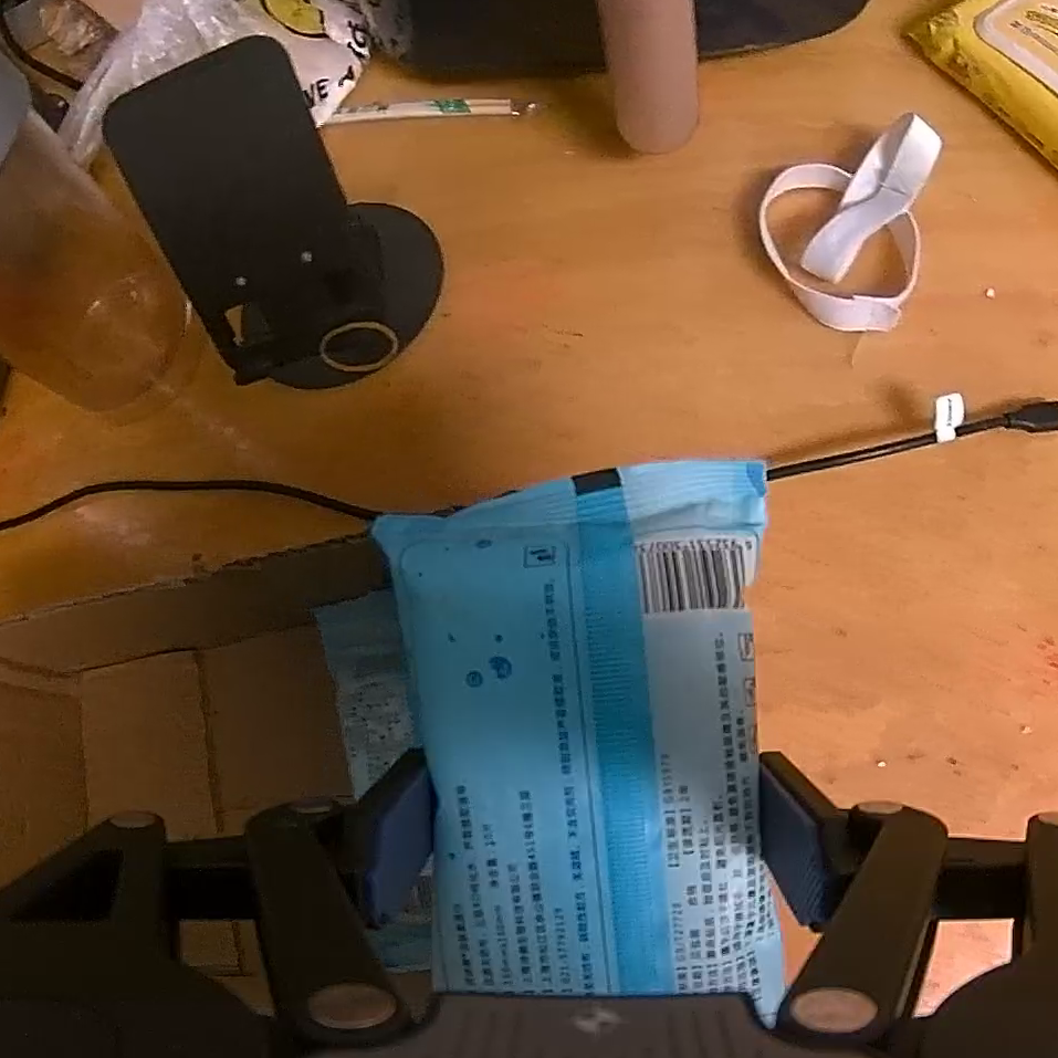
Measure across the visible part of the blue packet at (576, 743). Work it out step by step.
Actual span ~ 5.4 cm
Opposite edges: (422, 750), (755, 737)
Span in the image = sqrt((755 - 422)**2 + (750 - 737)**2) = 333 px
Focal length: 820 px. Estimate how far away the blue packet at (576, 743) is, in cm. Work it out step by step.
Depth = focal length * actual span / span in the image = 820 * 5.4 / 333 = 13.3 cm
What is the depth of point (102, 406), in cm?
30.3
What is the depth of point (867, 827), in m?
0.094
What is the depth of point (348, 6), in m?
0.341
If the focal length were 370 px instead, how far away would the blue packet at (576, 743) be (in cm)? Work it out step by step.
Depth = focal length * actual span / span in the image = 370 * 5.4 / 333 = 6.0 cm
